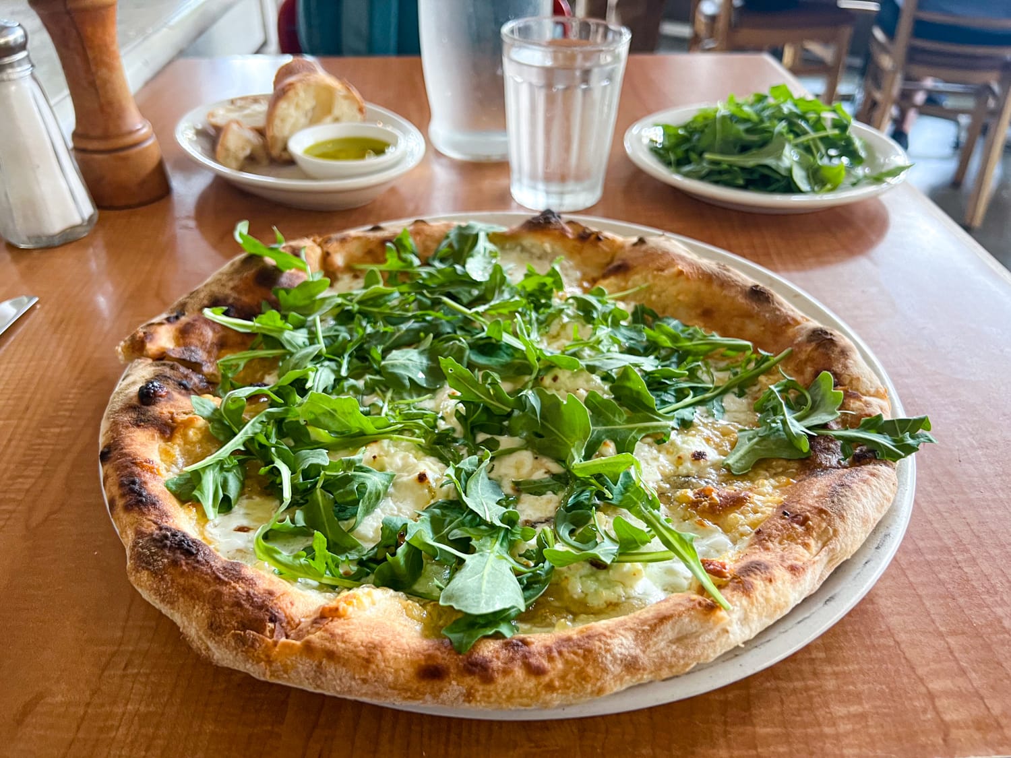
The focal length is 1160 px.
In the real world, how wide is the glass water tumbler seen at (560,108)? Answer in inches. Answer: 2.6in.
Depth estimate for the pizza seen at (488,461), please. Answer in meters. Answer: 0.480m.
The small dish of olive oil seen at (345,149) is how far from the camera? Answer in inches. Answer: 29.1in.
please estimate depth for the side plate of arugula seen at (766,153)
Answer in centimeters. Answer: 70.6cm.
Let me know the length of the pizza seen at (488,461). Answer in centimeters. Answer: 34.0cm.
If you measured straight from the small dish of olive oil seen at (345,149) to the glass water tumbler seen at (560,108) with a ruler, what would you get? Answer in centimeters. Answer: 14.7cm.
